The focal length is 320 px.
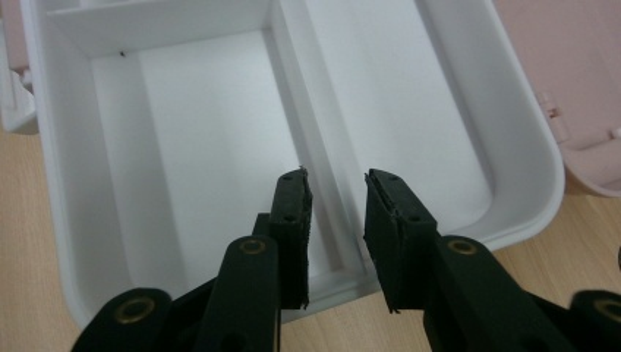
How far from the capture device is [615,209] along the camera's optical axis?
0.847 feet

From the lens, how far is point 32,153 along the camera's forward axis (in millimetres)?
210

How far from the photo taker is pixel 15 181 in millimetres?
205

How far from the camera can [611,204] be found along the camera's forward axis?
0.848 ft

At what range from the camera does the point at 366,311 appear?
216 millimetres

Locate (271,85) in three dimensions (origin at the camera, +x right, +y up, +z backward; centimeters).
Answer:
(-2.3, 5.5, -19.2)

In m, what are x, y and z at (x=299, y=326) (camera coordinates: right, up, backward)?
(-0.006, -0.098, -0.208)

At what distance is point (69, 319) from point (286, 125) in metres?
0.177

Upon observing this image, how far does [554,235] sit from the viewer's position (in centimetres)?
24.6

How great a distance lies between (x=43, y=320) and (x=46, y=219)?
61 mm

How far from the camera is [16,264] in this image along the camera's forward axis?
7.70 inches

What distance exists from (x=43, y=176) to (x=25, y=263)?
55mm

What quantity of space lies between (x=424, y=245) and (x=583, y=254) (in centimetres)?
26.0

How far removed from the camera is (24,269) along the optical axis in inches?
7.70

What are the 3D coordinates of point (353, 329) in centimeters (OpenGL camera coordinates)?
(3.0, -10.2, -21.2)

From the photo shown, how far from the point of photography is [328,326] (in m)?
0.211
